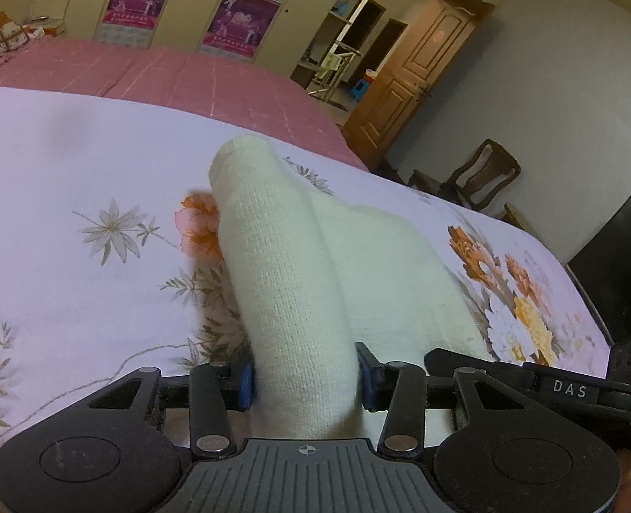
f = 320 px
Tell me which of pixel 121,202 and pixel 58,308 sits nearer to the lens. Answer in a sentence.
It looks like pixel 58,308 is nearer.

Tell me which of pixel 296,110 and pixel 301,139 sits nearer to the lens. Answer in a sentence.
It looks like pixel 301,139 is nearer.

Tell me which of pixel 355,98 and pixel 350,124 sits nearer to the lens. Answer in a sentence.
It looks like pixel 350,124 is nearer.

I want to know how far pixel 196,65 is from the camera. Tell me briefly.
1.3 m, roughly.

how far apart pixel 121,202 and pixel 196,65
Tell me briefly.
Estimated: 1.5 m.

